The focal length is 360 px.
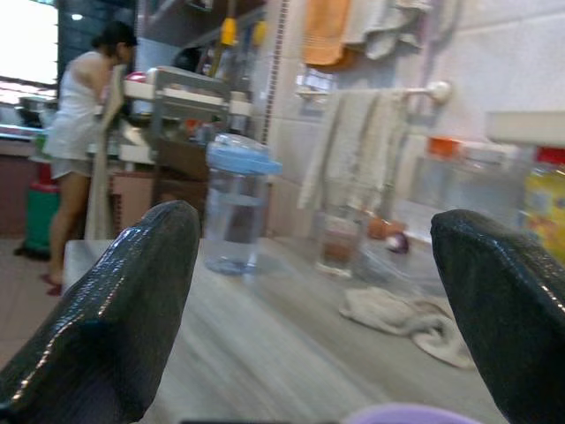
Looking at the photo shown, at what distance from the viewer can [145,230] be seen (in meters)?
0.077

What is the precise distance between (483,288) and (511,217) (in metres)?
0.678

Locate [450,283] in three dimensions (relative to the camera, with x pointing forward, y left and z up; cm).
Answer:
(9.0, -4.2, -1.9)

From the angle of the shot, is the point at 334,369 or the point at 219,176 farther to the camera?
the point at 219,176

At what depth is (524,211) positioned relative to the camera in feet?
2.034

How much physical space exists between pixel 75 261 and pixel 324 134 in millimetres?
789

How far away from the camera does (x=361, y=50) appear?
3.395 feet

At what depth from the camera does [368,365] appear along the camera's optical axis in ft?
1.219

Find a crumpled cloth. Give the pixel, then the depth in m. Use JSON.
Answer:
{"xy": [401, 319], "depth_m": 0.456}

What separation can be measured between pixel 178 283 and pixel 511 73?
34.06 inches

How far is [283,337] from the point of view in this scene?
0.390 meters

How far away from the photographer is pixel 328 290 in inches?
20.95

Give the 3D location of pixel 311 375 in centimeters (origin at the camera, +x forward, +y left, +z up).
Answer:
(33.7, -2.7, -15.8)

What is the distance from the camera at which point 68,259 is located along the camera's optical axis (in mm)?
469

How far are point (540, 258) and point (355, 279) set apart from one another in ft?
1.708

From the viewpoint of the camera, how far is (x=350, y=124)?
101.1 cm

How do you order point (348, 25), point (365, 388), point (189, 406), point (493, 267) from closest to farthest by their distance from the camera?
point (493, 267), point (189, 406), point (365, 388), point (348, 25)

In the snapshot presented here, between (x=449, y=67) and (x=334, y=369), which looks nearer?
(x=334, y=369)
